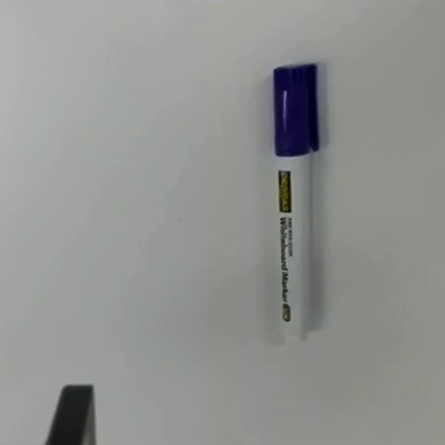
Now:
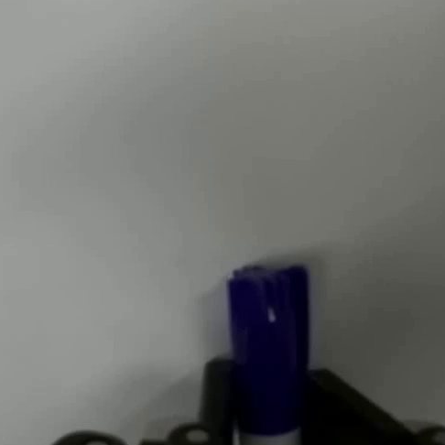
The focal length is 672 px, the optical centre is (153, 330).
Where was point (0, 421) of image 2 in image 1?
[130, 151]
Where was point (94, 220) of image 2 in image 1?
[198, 33]
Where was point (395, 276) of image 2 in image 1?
[354, 80]
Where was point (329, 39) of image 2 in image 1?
out of view
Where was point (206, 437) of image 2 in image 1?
on the gripper
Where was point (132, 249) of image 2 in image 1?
[216, 52]
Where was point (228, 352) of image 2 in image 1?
[260, 118]
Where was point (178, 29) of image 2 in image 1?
out of view
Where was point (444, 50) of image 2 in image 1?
out of view
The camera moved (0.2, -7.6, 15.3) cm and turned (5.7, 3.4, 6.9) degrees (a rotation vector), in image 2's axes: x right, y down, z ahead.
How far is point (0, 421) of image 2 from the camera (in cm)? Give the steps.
Same point in image 1: (130, 151)
Lens distortion: small
Without the rotation = (130, 151) rotated by (-5.7, -3.4, -6.9) degrees = (74, 227)
Parallax in y = 227 − 421 = -194 px
Pixels from centre = 227 − 330 = -103 px
Depth = (focal length × move down − pixels from centre × move ahead) ÷ parallax = (672 × (-7.6) − (-103) × 15.3) ÷ (-194) = (-5107.2 − (-1575.9)) ÷ (-194) = -3531.3 ÷ (-194) = 18.2 cm
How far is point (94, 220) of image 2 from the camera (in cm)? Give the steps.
Same point in image 1: (198, 33)
Lens distortion: small
Without the rotation = (198, 33) rotated by (-5.7, -3.4, -6.9) degrees = (127, 109)
Parallax in y = 109 − 220 = -111 px
Pixels from centre = 109 − 330 = -221 px
Depth = (focal length × move down − pixels from centre × move ahead) ÷ parallax = (672 × (-7.6) − (-221) × 15.3) ÷ (-111) = (-5107.2 − (-3381.3)) ÷ (-111) = -1725.9 ÷ (-111) = 15.5 cm
